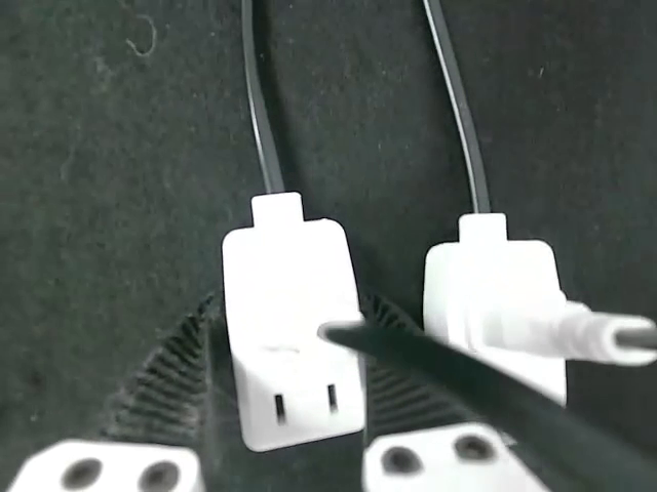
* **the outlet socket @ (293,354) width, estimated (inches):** 1
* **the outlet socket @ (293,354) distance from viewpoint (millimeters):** 99
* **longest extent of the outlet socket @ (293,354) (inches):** 2
